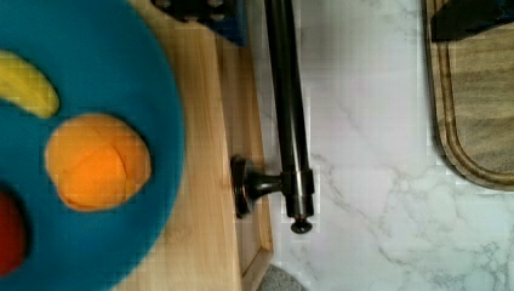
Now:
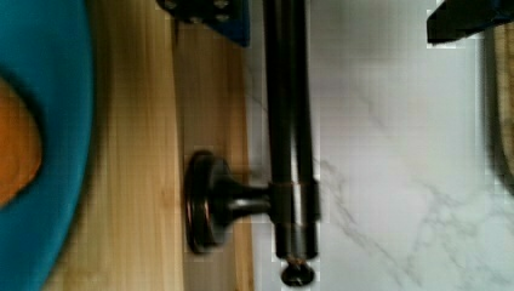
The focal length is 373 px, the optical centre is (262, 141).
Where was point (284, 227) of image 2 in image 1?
[291, 197]
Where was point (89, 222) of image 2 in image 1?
[178, 200]
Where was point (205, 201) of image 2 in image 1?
[242, 185]
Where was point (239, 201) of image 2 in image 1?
[262, 185]
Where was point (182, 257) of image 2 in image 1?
[234, 216]
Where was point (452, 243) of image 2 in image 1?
[410, 206]
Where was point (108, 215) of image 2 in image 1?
[189, 195]
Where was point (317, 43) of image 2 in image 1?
[308, 70]
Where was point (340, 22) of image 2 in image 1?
[323, 54]
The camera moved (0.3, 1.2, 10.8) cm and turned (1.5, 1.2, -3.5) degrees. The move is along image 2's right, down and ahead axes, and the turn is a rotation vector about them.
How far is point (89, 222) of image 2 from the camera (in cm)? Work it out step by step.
Same point in image 1: (178, 200)
Lens distortion: small
With the camera's turn undone = (178, 200) rotated by (-1.5, -1.2, 3.5) degrees = (166, 205)
Disparity in x = 166 - 89 = 77 px
Pixels from centre = 166 - 262 = -96 px
Depth = (focal length × move right - pixels from centre × move ahead) / disparity = (373 × 0.3 - (-96) × 10.8) / 77 = (111.9 - (-1036.8)) / 77 = 1148.7 / 77 = 14.9 cm
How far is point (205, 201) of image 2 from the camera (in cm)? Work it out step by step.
Same point in image 1: (242, 185)
Lens distortion: small
With the camera's turn undone = (242, 185) rotated by (-1.5, -1.2, 3.5) degrees = (231, 193)
Disparity in x = 231 - 205 = 26 px
Pixels from centre = 231 - 262 = -31 px
Depth = (focal length × move right - pixels from centre × move ahead) / disparity = (373 × 0.3 - (-31) × 10.8) / 26 = (111.9 - (-334.8)) / 26 = 446.7 / 26 = 17.2 cm
